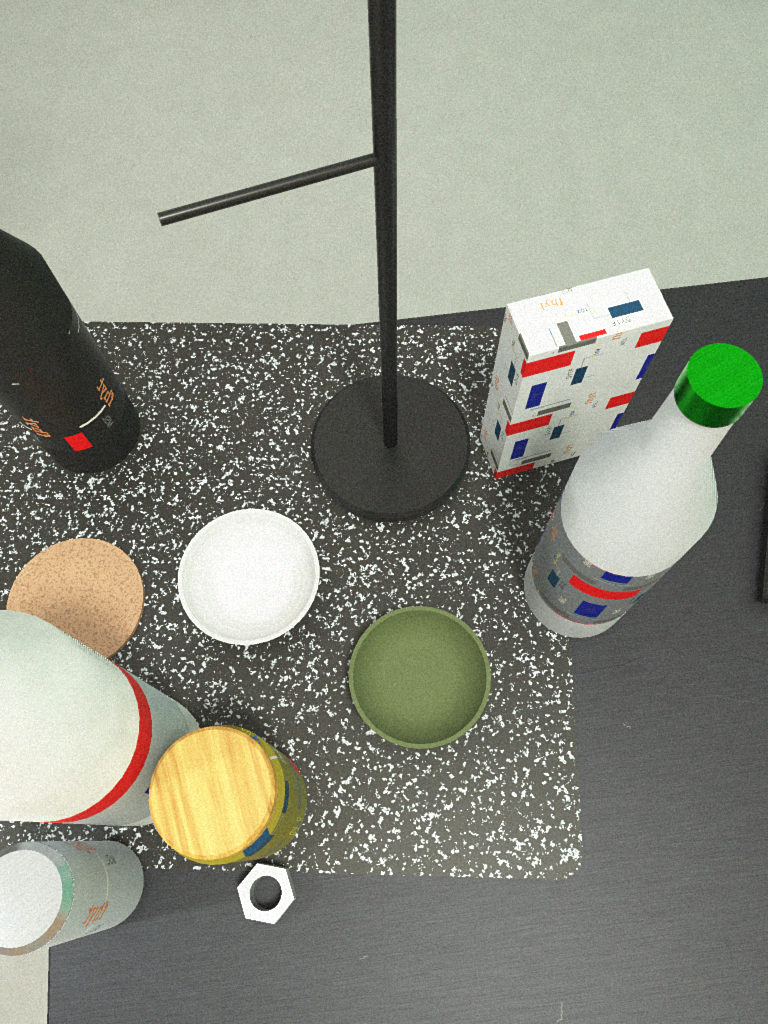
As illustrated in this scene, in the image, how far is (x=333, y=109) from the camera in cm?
188.8

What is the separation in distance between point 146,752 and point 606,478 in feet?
0.922

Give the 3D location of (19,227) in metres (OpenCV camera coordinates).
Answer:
(-0.787, -0.614, 1.777)

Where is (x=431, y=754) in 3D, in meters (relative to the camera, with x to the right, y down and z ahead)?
(0.033, 0.167, 0.568)

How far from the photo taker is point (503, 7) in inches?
78.77

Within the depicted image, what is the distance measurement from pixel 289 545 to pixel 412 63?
171.4 centimetres

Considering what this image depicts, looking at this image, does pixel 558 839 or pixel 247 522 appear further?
pixel 247 522

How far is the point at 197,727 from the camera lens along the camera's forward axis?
22.44 inches

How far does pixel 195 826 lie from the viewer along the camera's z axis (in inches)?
16.61

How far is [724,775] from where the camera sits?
56.2 centimetres

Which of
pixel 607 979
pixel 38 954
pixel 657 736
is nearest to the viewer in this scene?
pixel 607 979

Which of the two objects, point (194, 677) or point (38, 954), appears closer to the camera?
point (194, 677)

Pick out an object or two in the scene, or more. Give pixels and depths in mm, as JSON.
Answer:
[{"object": "bottle", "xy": [638, 499], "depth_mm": 401}, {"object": "can", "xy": [64, 891], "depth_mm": 418}]

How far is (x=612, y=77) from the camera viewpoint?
191.0 centimetres

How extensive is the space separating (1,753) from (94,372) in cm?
31.3

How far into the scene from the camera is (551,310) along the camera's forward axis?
0.490 metres

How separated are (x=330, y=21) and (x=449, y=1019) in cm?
211.6

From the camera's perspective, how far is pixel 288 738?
574mm
